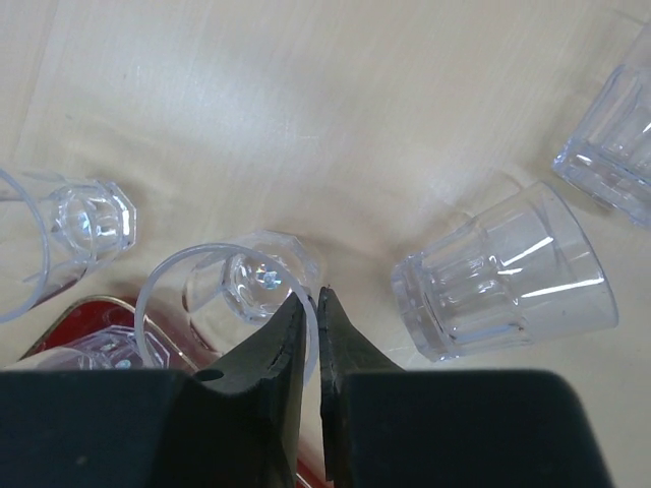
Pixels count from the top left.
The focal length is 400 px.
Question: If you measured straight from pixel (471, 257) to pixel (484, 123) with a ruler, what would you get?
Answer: From pixel (471, 257) to pixel (484, 123) it is 2.8 inches.

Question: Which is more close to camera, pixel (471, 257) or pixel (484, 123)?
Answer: The nearer to the camera, of pixel (471, 257) and pixel (484, 123), is pixel (471, 257).

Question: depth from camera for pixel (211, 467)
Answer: By my estimate, pixel (211, 467) is 1.5 inches from the camera.

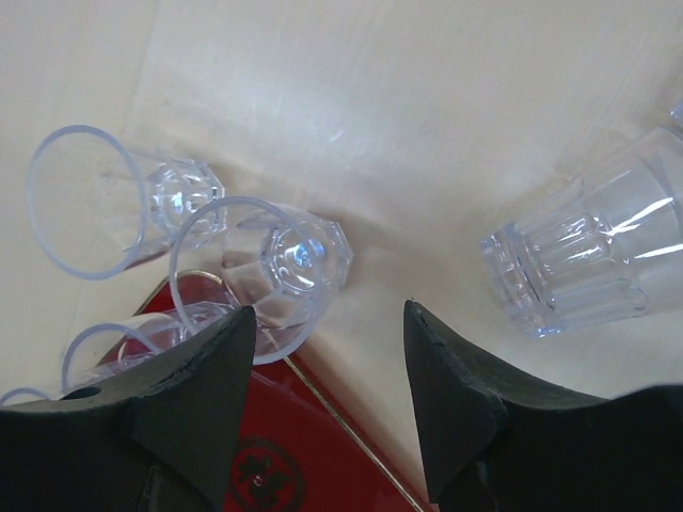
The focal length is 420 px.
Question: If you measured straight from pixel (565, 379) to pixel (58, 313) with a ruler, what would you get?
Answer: From pixel (565, 379) to pixel (58, 313) it is 12.3 inches.

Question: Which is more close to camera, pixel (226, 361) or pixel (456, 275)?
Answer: The nearer to the camera, of pixel (226, 361) and pixel (456, 275), is pixel (226, 361).

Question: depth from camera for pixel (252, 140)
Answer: By my estimate, pixel (252, 140) is 8.8 inches from the camera.

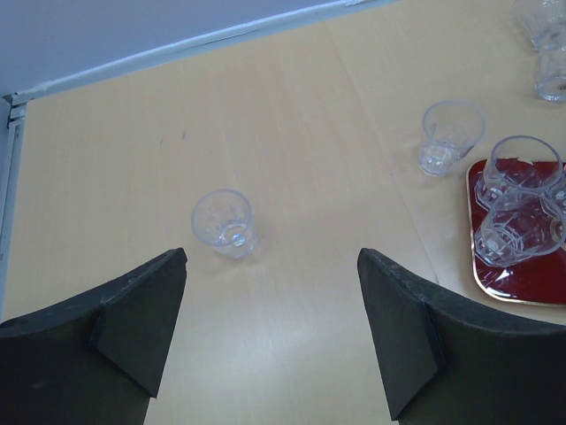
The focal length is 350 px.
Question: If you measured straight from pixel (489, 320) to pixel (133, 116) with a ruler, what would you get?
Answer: From pixel (489, 320) to pixel (133, 116) it is 21.6 inches.

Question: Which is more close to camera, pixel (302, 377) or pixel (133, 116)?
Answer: The nearer to the camera, of pixel (302, 377) and pixel (133, 116), is pixel (302, 377).

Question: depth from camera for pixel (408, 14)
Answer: By my estimate, pixel (408, 14) is 21.2 inches from the camera.

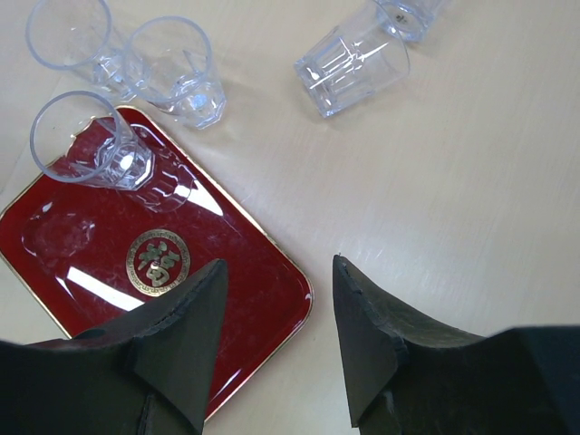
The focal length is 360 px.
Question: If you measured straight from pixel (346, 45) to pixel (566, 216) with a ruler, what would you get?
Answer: From pixel (346, 45) to pixel (566, 216) it is 8.5 inches.

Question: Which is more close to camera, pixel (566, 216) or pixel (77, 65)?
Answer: The nearer to the camera, of pixel (566, 216) and pixel (77, 65), is pixel (566, 216).

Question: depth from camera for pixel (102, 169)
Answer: By my estimate, pixel (102, 169) is 10.1 inches from the camera.

